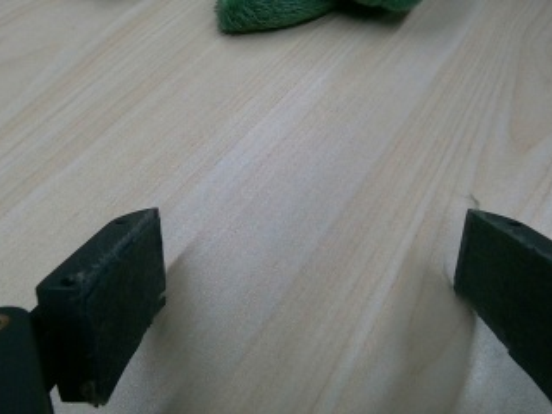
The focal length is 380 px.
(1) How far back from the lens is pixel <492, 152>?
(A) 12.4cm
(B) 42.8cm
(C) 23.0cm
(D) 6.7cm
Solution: (A)
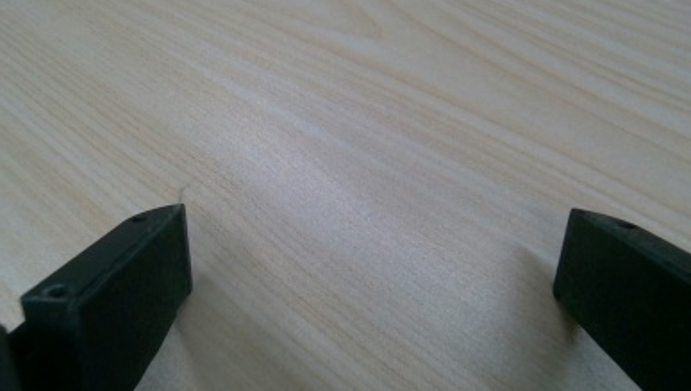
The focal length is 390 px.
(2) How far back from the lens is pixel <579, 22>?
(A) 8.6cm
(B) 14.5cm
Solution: (B)
